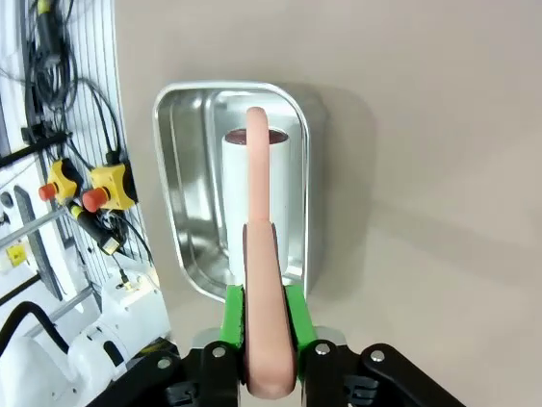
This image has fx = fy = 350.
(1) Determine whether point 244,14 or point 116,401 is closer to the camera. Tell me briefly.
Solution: Point 116,401, I think.
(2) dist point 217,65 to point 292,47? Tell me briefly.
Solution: Looks like 71mm.
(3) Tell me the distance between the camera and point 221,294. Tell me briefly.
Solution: Roughly 302mm from the viewpoint.
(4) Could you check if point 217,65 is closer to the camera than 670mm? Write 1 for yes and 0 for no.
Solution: 1
